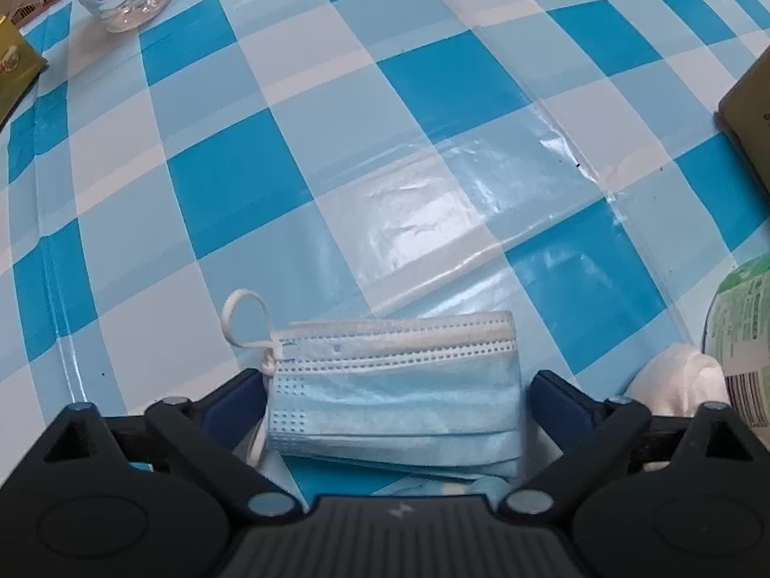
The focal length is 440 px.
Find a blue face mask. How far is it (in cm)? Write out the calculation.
Location: (426, 397)
Opposite edges: (269, 377), (521, 398)
Apparent size = sqrt((521 - 269)^2 + (398 - 377)^2) = 253 px
True size ≈ 7.6 cm
Depth = focal length * true size / apparent size = 440 * 7.6 / 253 = 13.2 cm
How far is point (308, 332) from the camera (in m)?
0.129
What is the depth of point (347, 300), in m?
0.163
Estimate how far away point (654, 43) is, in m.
0.210
